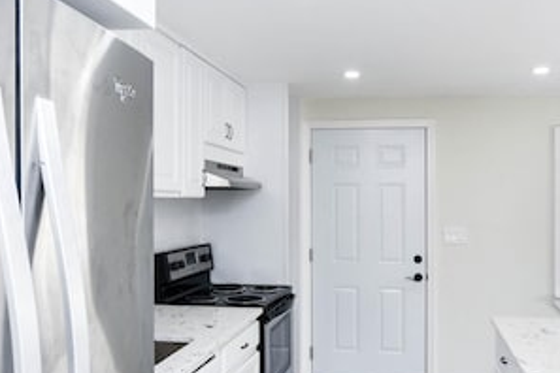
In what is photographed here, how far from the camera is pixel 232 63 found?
12.0 feet

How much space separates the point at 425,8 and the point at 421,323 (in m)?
2.68

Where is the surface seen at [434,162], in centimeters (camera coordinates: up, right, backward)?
(18, 120, -453)

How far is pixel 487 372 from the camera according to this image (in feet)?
14.1

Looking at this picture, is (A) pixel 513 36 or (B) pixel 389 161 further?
(B) pixel 389 161

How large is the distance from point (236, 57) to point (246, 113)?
73cm

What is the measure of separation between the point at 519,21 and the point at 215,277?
8.46 ft

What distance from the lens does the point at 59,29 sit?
1002mm

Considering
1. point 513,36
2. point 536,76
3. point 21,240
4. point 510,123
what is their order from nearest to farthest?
point 21,240 < point 513,36 < point 536,76 < point 510,123

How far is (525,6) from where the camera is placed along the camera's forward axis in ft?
8.26

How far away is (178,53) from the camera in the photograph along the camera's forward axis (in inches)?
125

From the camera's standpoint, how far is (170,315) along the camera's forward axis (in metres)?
3.03

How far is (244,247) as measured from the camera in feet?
13.8

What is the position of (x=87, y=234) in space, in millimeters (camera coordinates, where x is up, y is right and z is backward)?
(-85, -316, -1054)

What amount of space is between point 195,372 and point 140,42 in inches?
55.4

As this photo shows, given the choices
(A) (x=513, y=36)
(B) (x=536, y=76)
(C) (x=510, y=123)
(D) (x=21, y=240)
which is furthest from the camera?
(C) (x=510, y=123)

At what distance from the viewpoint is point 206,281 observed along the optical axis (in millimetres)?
4009

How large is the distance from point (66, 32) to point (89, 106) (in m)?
0.12

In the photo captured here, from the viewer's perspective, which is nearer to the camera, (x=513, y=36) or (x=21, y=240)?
(x=21, y=240)

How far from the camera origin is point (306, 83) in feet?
13.8

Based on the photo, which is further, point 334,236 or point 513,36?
point 334,236

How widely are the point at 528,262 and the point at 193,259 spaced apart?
2466 millimetres

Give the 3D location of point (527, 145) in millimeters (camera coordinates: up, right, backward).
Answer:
(309, 1871, -4373)
